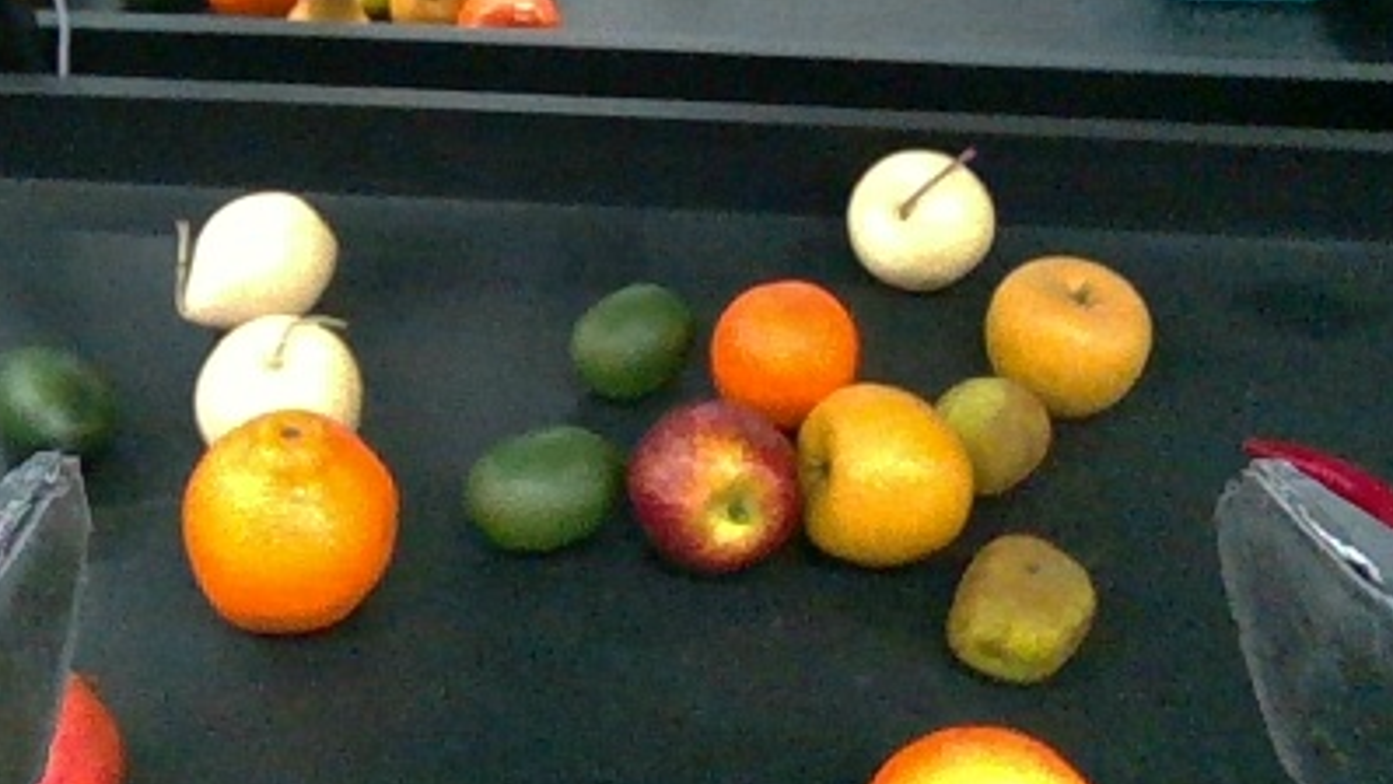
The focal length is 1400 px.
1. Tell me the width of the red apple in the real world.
It's about 3.2 inches across.
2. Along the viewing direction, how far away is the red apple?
Close to 26.2 inches.
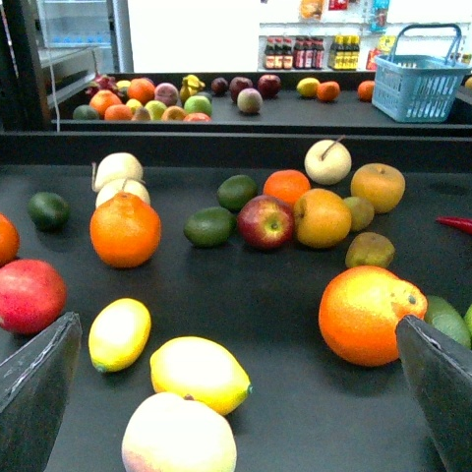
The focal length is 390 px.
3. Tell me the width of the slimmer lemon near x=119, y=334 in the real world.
It's about 2.5 inches across.
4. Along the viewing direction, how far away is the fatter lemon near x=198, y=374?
Close to 13.3 inches.
